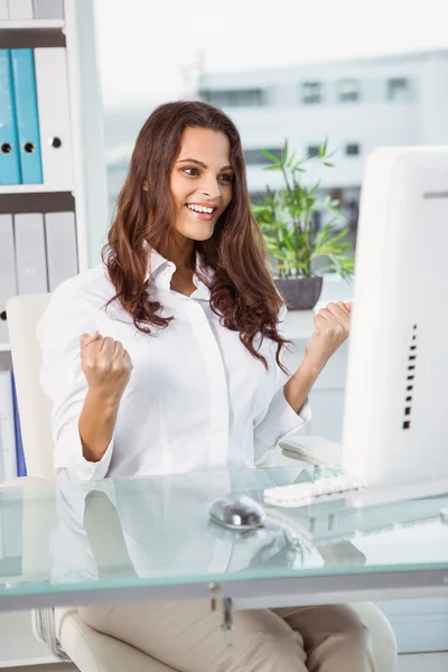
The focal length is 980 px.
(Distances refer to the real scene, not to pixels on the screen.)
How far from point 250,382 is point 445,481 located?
0.68 meters

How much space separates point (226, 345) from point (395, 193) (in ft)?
2.83

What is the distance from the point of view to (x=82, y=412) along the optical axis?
161cm

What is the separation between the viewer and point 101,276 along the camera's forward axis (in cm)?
188

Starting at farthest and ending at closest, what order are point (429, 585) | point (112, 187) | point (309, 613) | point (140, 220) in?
1. point (112, 187)
2. point (140, 220)
3. point (309, 613)
4. point (429, 585)

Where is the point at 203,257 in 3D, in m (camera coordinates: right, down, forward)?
(-0.04, -0.16, 2.00)

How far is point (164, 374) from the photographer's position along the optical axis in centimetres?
177

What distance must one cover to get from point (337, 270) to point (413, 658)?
3.86 ft

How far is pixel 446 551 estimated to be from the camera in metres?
1.09

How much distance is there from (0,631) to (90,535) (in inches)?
65.0

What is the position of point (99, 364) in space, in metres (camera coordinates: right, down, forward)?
(-0.18, 0.04, 1.44)

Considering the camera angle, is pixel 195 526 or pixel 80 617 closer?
pixel 195 526

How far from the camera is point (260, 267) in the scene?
2049 millimetres

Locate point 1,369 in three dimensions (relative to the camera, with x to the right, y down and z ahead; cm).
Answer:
(-61, 9, 268)

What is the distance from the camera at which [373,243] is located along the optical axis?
109cm

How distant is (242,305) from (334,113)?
1511 mm

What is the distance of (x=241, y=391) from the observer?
1.85 m

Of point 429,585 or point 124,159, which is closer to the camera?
point 429,585

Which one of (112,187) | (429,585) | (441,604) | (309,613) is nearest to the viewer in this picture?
(429,585)

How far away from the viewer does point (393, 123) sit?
3.27 metres

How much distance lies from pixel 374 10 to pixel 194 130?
1.52 metres

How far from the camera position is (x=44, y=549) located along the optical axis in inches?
44.8

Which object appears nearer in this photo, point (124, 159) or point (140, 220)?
point (140, 220)
